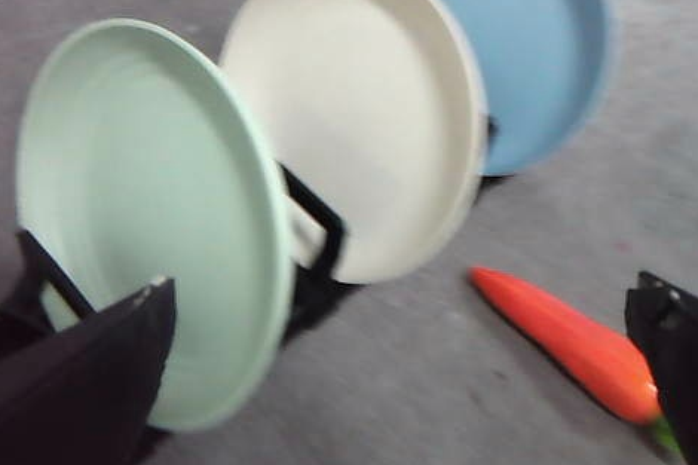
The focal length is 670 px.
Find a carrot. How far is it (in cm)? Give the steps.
Location: (594, 352)
Endpoints: (552, 357), (588, 318)
Size in the image = sqrt((588 - 552)^2 + (357 - 318)^2) = 53 px
Physical size ≈ 3.5 cm
Depth = focal length * physical size / size in the image = 670 * 3.5 / 53 = 44.2 cm
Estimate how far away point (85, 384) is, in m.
0.099
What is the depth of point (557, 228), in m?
0.537
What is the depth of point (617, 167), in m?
0.599
